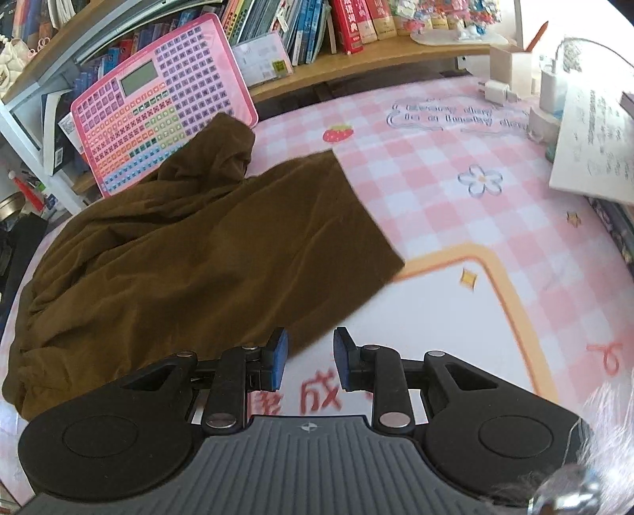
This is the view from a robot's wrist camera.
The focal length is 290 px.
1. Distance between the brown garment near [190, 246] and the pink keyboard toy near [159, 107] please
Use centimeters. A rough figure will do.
Approx. 29 cm
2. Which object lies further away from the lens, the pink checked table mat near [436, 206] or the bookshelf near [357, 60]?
The bookshelf
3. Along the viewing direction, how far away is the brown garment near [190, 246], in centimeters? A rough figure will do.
Approx. 25 cm
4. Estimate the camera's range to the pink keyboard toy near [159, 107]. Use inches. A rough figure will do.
Approx. 15 in
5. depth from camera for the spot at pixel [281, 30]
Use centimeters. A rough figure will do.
Approx. 37 cm
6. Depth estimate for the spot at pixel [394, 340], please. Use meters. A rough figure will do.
Approx. 0.18 m
